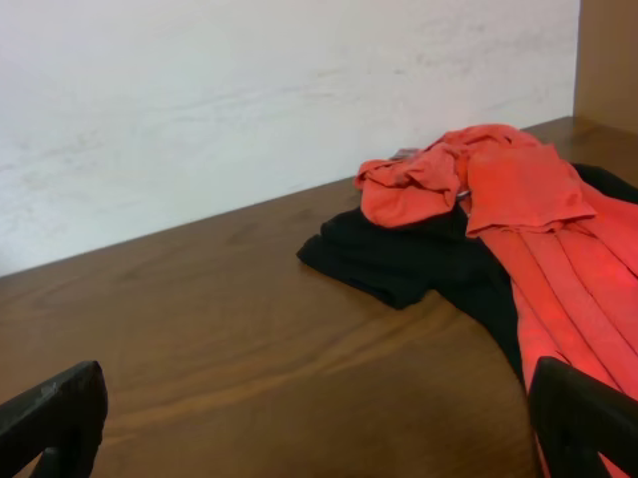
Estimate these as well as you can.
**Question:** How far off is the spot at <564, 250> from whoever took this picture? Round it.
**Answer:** About 35 centimetres

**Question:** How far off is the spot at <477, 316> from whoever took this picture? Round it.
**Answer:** About 34 centimetres

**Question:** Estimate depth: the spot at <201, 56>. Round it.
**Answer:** About 52 centimetres

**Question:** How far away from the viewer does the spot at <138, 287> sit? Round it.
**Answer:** About 49 centimetres

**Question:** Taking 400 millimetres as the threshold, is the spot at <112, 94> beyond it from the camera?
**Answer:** Yes

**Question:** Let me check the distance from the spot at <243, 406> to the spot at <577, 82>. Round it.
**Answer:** About 67 centimetres

